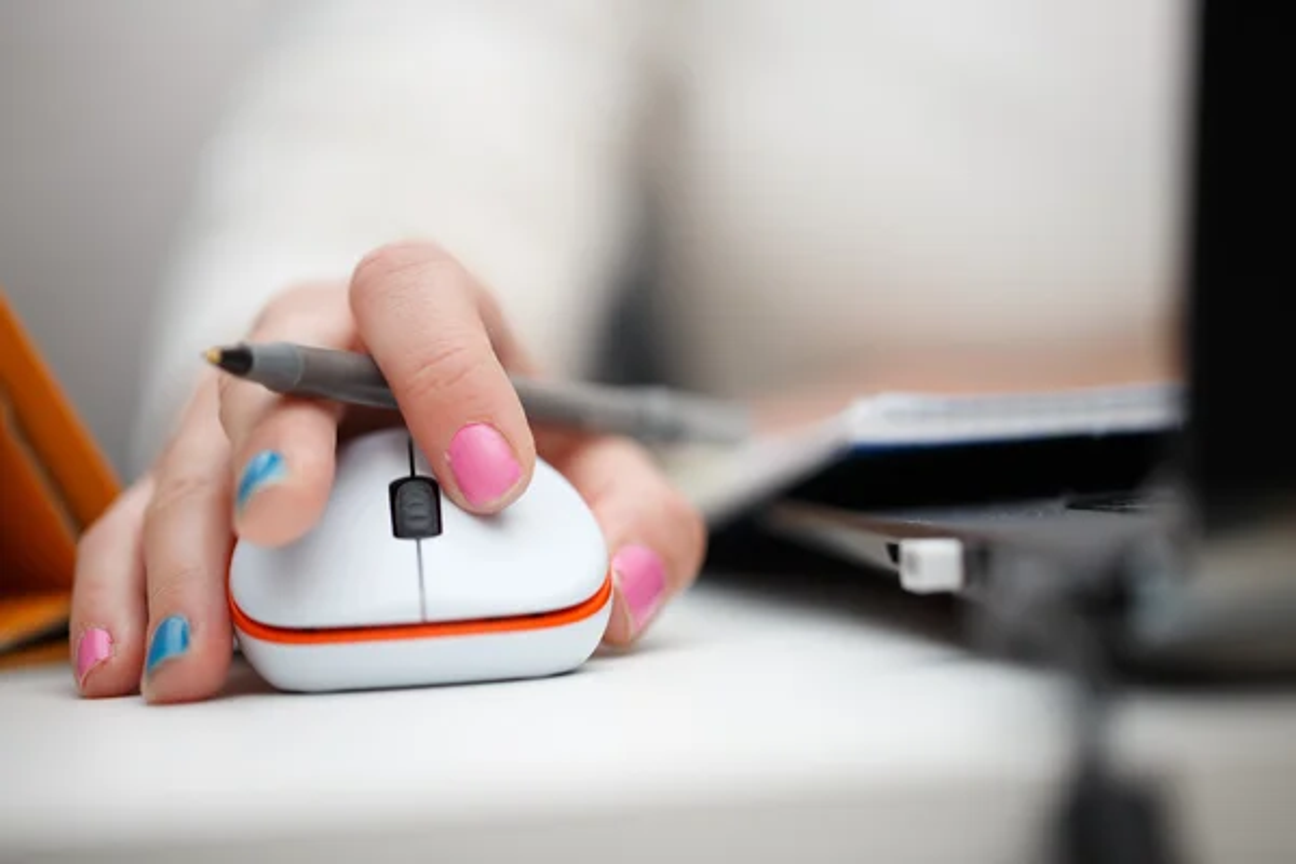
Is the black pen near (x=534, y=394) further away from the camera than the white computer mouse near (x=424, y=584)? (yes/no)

yes

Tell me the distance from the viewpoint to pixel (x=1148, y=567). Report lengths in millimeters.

Looks like 228 millimeters.

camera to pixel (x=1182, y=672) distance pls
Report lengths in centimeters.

It's 24.7 centimeters away.

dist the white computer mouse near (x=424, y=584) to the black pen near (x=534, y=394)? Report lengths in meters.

roughly 0.059 meters

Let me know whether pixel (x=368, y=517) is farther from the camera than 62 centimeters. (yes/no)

no

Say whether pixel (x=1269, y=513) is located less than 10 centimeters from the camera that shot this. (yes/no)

no

